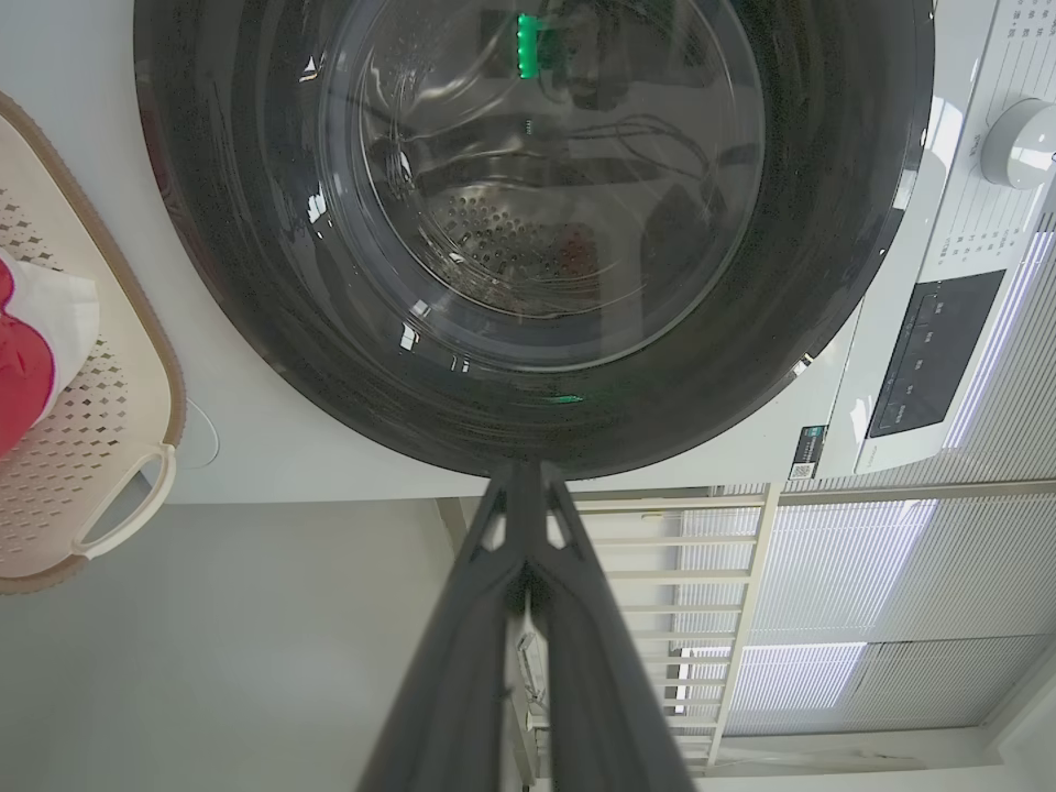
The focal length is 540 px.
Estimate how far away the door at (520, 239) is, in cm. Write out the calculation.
True size ≈ 47.3 cm
Opposite edges: (182, 239), (878, 239)
Size in pixels = 878 − 182 = 696 px
Distance from the camera = focal length × true size / size in pixels = 540 × 47.3 / 696 = 36.7 cm
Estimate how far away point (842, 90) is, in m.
0.310
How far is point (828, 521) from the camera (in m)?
1.940
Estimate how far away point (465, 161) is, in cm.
40.2
